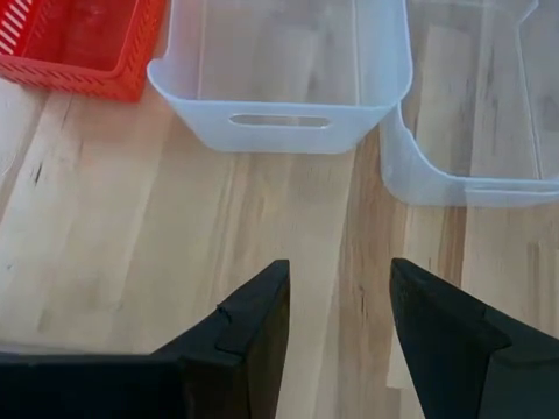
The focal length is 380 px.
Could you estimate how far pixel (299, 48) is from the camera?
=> Maybe 29.3 centimeters.
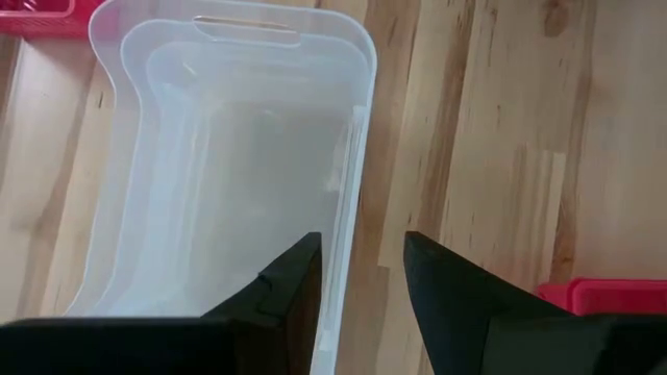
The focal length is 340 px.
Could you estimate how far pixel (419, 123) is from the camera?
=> Maybe 27.0 centimeters.
